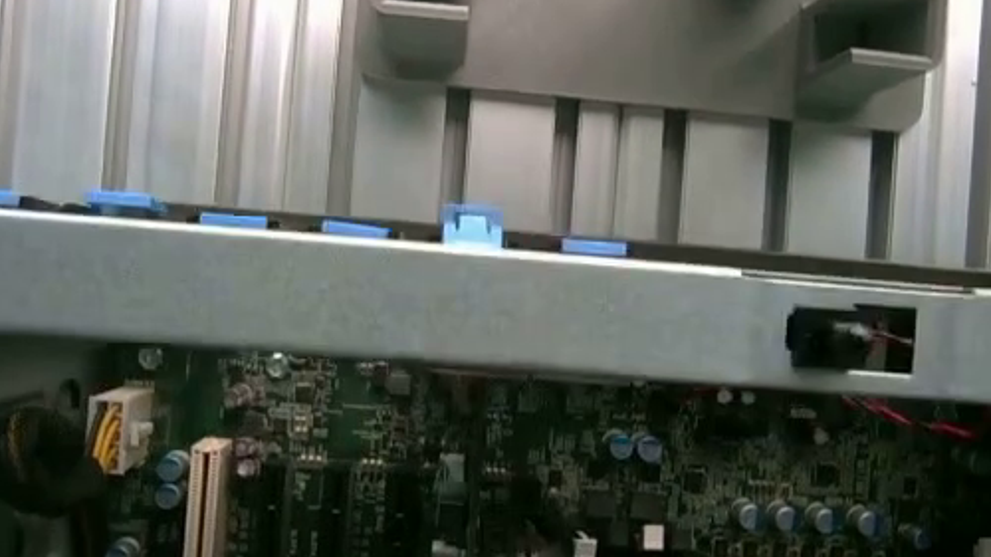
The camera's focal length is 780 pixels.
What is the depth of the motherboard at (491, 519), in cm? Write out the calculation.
True span ≈ 27.3 cm
Opposite edges: (108, 506), (926, 534)
Apparent span = √((926 - 108)² + (534 - 506)²) = 818 px
Depth = focal length · true span / apparent span = 780 · 27.3 / 818 = 26.0 cm
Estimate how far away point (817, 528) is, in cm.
25.9
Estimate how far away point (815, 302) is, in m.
0.12
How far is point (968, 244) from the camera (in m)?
0.29
